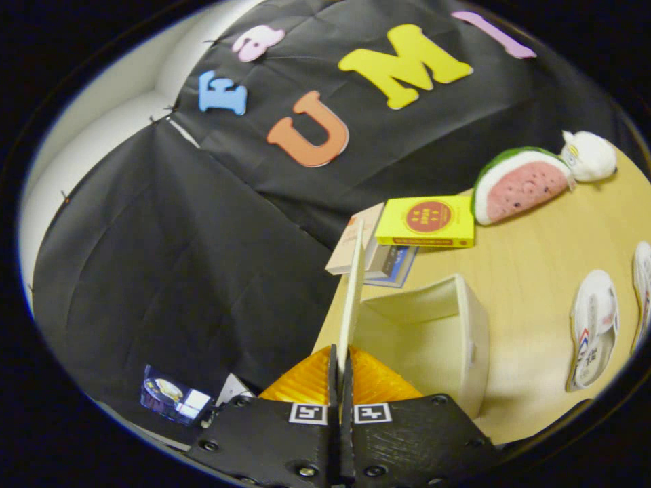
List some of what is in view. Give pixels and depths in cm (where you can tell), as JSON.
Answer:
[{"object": "white plush", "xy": [588, 156]}, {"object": "small blue packet", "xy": [172, 396]}, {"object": "watermelon-slice plush", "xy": [519, 184], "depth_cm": 32.7}, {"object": "wooden table", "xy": [536, 257]}, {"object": "cream storage box", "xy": [441, 339], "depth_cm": 34.7}]

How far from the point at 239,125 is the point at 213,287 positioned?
0.854 m

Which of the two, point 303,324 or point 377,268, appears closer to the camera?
point 377,268

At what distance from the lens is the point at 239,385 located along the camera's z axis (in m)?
0.724

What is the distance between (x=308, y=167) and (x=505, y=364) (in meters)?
0.978

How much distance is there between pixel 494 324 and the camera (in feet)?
0.947

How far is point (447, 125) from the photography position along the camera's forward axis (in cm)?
53.2

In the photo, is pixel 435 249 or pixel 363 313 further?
pixel 435 249

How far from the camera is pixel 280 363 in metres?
0.934

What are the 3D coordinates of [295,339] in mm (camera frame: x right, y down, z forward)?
(-163, 555, 1004)

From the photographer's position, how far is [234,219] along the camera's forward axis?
993 mm

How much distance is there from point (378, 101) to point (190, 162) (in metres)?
0.958

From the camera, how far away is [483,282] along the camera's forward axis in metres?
0.375

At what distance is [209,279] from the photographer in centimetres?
88.1

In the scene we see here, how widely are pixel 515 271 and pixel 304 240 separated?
0.988 metres

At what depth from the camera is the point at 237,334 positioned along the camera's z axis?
0.881m

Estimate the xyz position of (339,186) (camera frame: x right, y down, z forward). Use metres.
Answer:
(0.055, -0.278, 0.895)

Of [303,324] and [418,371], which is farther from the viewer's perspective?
[303,324]
